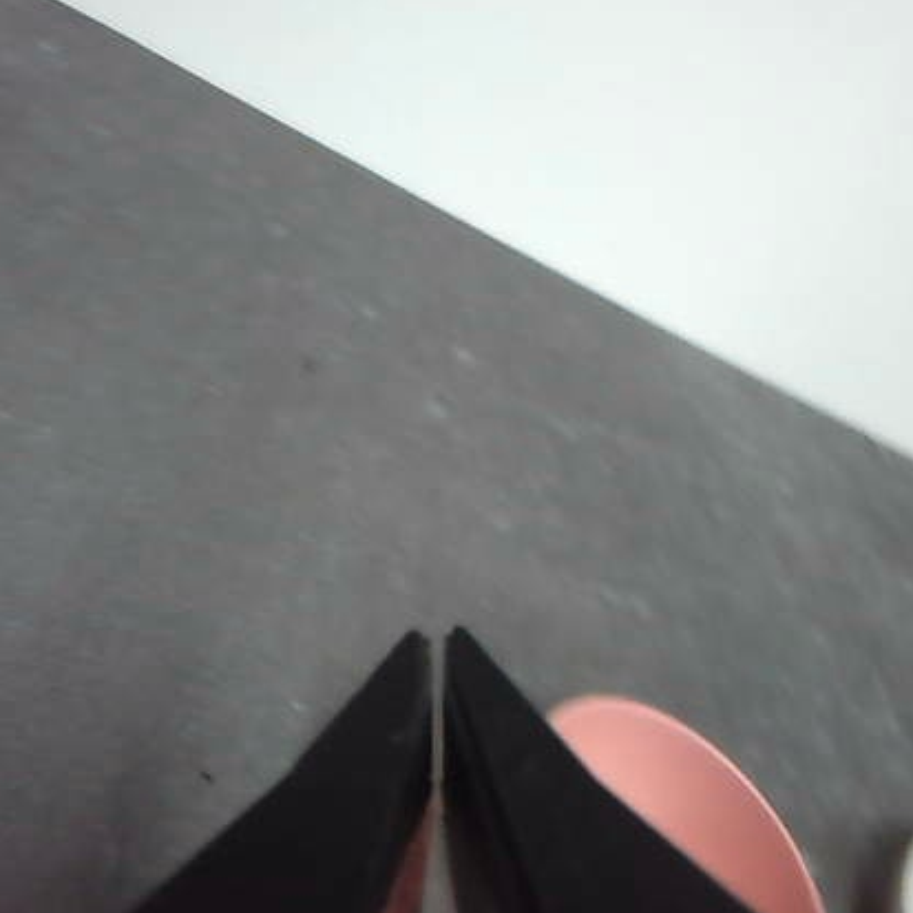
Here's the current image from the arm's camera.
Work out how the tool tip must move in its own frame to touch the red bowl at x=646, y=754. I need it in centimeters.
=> 7.5 centimeters right, then 17.4 centimeters down, then 19.7 centimeters forward
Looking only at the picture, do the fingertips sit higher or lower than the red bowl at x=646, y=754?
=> higher
